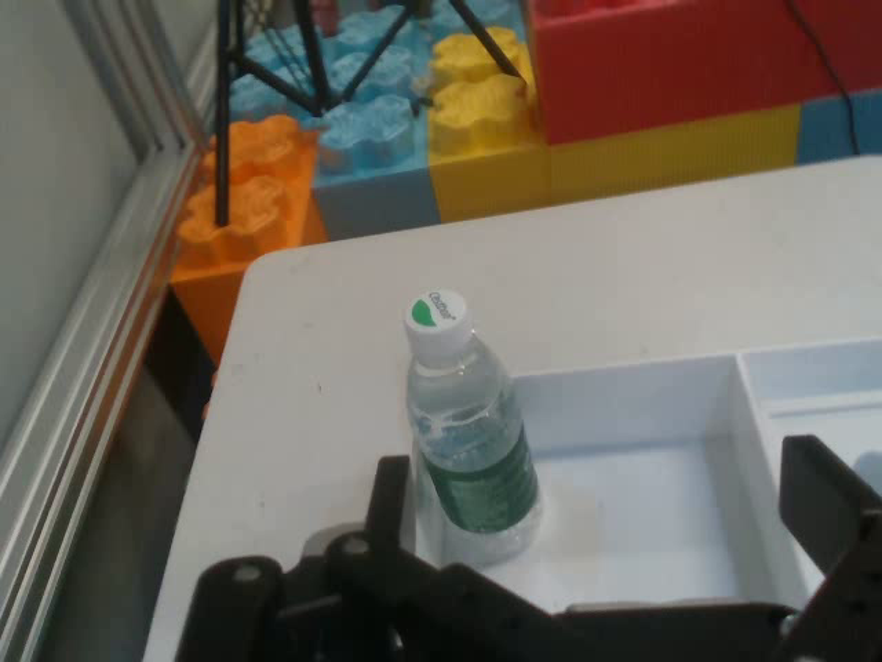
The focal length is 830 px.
the bottle breadth: 6 centimeters
the bottle distance from lens: 42 centimeters
